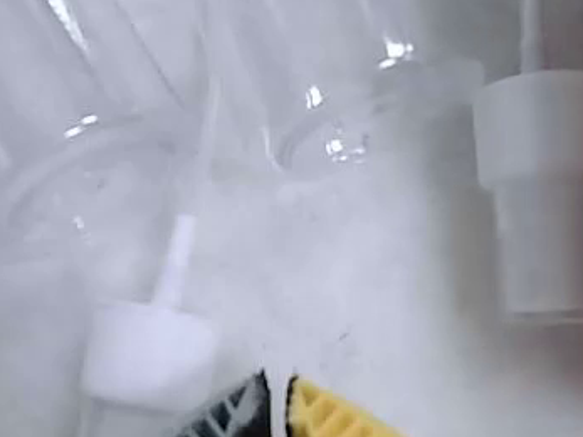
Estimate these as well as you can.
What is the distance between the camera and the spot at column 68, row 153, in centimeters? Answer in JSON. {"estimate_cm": 18.5}
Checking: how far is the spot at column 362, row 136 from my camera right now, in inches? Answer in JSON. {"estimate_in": 7.3}
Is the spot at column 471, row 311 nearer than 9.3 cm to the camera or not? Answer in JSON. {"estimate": false}
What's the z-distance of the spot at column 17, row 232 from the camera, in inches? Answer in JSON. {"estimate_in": 7.2}
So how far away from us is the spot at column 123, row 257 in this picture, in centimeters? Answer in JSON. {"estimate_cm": 18.5}
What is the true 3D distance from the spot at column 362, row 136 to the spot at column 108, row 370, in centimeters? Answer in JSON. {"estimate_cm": 8.1}
